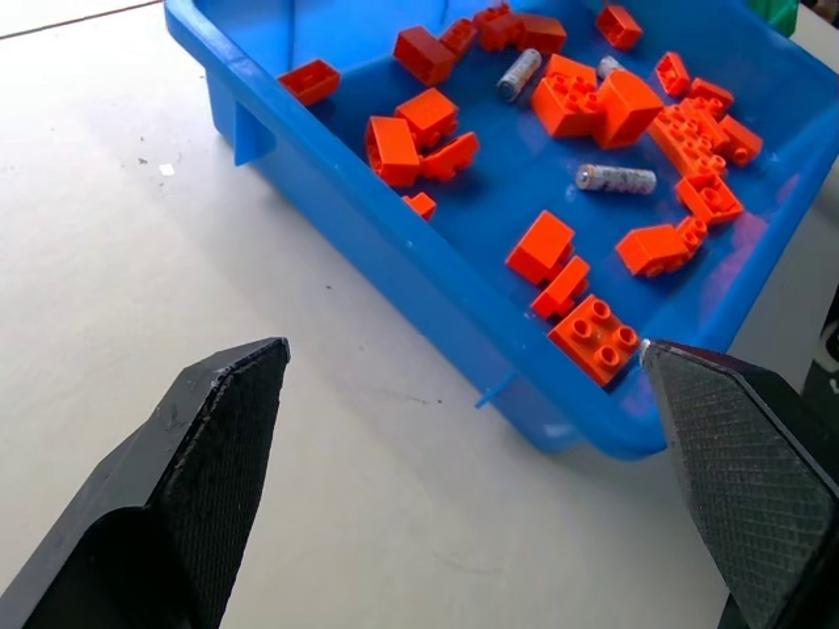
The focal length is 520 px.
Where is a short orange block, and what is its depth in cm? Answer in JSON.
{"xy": [590, 334], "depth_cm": 20.7}
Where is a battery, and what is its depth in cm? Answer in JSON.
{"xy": [593, 177], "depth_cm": 27.2}
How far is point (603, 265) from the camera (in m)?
0.256
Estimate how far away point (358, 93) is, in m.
0.260
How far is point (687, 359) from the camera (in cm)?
8.5
